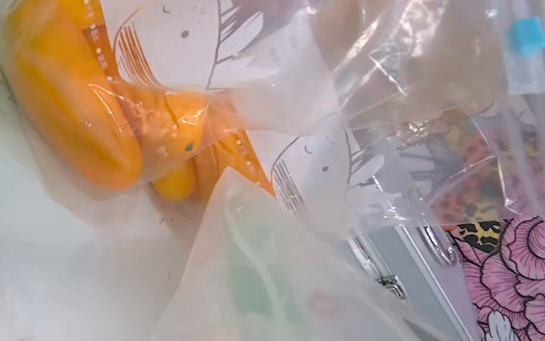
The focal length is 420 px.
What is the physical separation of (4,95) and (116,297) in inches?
6.98

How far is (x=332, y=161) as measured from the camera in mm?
377

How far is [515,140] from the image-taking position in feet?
1.135

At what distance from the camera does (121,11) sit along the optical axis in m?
0.256

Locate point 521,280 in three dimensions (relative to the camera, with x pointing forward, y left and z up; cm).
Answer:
(66.3, -30.3, -13.8)

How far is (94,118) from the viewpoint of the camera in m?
0.275

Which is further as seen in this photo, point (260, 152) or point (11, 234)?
point (260, 152)

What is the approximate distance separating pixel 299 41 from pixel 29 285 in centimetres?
22.5

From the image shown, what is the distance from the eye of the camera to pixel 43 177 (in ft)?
0.982

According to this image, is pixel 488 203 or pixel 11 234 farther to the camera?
pixel 488 203

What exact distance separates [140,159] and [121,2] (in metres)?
0.103

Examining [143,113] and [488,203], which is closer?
[143,113]

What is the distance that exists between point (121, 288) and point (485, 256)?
53.4 centimetres

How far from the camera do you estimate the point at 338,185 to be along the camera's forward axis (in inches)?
15.13

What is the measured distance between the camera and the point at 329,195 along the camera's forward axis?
1.270 ft

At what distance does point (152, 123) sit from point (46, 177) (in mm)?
97

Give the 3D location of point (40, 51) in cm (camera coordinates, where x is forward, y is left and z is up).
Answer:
(26.1, 15.5, 7.7)

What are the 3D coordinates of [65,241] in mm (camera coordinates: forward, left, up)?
(294, 156, -51)

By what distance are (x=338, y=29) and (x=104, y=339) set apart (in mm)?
250

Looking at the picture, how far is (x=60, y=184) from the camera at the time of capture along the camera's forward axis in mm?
312

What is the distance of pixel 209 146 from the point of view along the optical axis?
354mm
